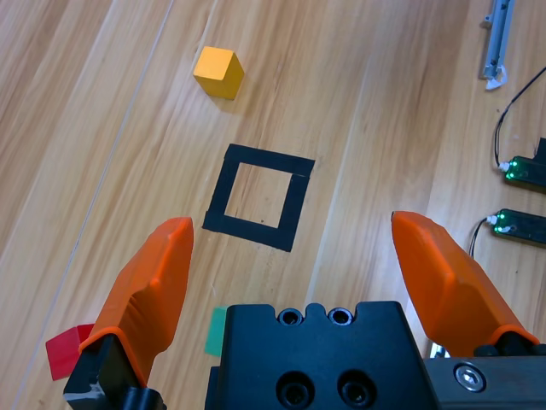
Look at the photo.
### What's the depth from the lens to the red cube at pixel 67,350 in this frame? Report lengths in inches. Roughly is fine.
13 in

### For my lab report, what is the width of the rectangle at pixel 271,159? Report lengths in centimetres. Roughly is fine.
10 cm

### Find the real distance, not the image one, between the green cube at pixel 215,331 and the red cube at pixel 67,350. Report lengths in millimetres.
158 mm

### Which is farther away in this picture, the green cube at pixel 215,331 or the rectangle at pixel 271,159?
the rectangle

